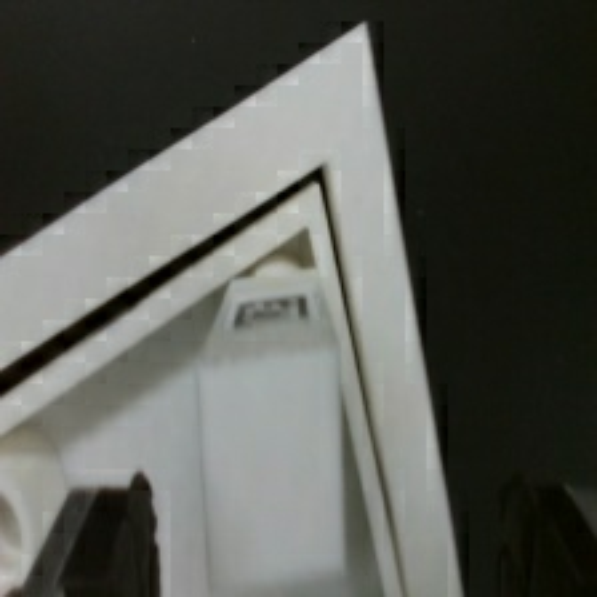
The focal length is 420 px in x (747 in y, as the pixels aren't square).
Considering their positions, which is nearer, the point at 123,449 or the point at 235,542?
the point at 235,542

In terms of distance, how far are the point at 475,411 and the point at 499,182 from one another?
5.5cm

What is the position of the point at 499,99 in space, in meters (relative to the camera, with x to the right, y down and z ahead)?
(0.078, -0.043, 0.167)

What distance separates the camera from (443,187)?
0.170 metres

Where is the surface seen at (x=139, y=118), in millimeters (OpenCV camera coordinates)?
(-62, -38, 161)

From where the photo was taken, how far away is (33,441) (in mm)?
166

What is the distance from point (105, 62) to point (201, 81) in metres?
0.036

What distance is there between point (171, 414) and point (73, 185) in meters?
0.063

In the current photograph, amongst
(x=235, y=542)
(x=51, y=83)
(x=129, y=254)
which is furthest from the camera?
(x=51, y=83)

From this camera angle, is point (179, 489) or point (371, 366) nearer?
point (371, 366)

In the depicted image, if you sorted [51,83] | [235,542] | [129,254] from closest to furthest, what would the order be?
[235,542], [129,254], [51,83]

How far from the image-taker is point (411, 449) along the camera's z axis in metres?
0.152

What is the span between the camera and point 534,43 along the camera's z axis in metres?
0.165

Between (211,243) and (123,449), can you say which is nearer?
(211,243)

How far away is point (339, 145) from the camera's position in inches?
5.40

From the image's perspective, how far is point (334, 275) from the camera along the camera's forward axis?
0.466 ft

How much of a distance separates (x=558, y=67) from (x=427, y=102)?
5.2 centimetres

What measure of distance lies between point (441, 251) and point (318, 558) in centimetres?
11.0

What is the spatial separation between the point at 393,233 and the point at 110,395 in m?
0.117

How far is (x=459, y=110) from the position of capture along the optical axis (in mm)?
166

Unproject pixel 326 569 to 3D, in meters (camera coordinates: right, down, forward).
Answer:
(0.005, 0.031, 0.085)

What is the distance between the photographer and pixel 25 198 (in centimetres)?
16.3

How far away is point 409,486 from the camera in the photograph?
153 mm
